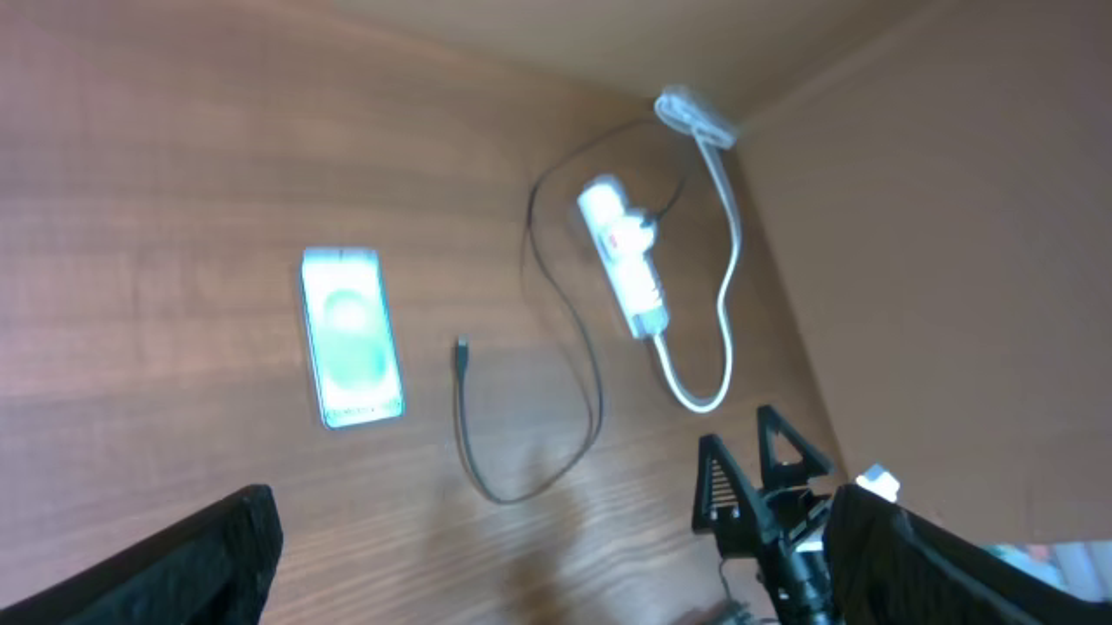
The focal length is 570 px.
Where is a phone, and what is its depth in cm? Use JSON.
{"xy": [357, 370], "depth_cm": 48.3}
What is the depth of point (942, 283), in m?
0.843
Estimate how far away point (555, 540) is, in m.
0.558
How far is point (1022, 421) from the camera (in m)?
0.784
